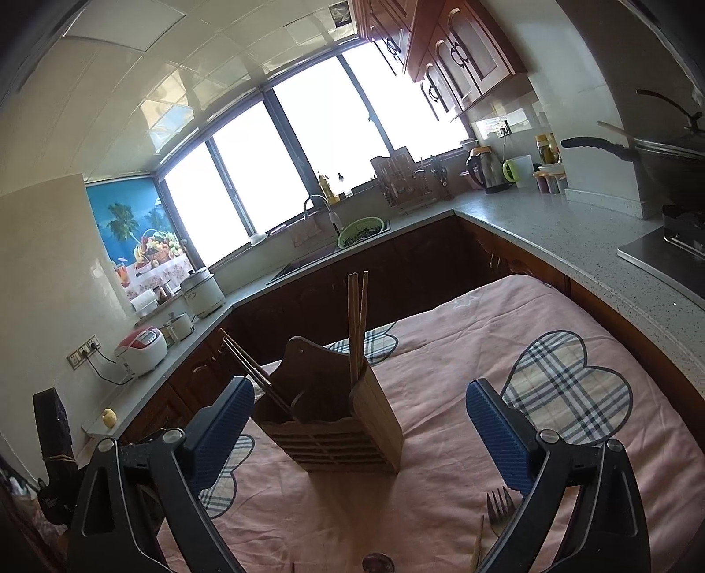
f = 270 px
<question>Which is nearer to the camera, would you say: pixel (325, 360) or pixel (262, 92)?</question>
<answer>pixel (325, 360)</answer>
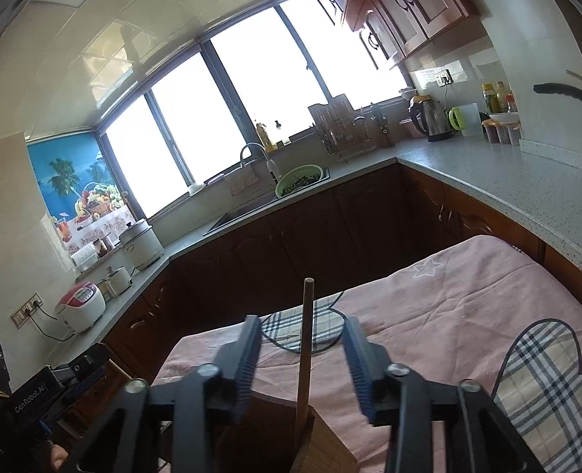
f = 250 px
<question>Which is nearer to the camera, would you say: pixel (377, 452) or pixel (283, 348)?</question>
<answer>pixel (377, 452)</answer>
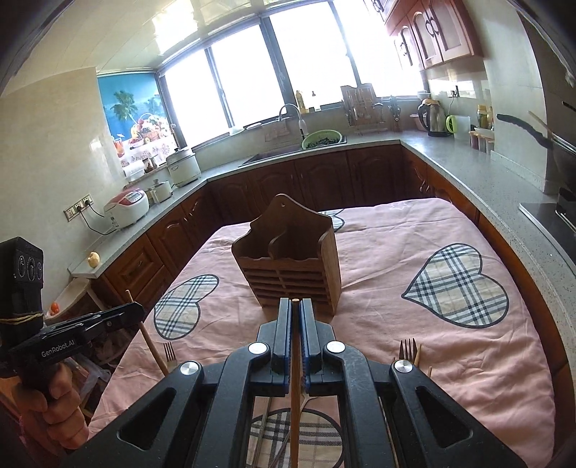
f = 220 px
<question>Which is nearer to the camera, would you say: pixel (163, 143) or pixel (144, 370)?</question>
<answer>pixel (144, 370)</answer>
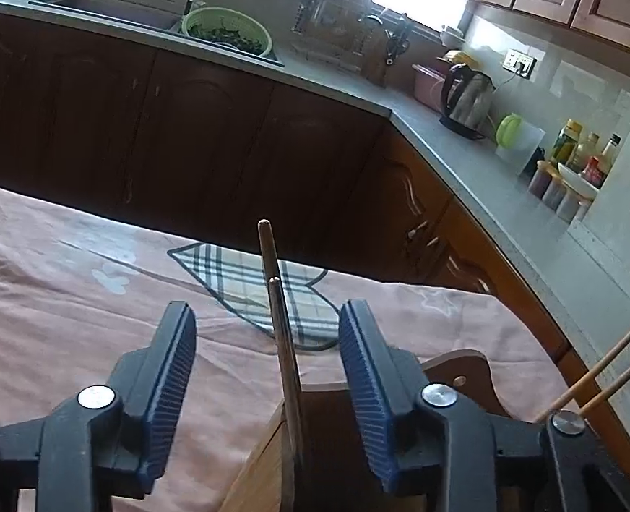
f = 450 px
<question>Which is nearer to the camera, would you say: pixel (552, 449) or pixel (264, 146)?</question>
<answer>pixel (552, 449)</answer>
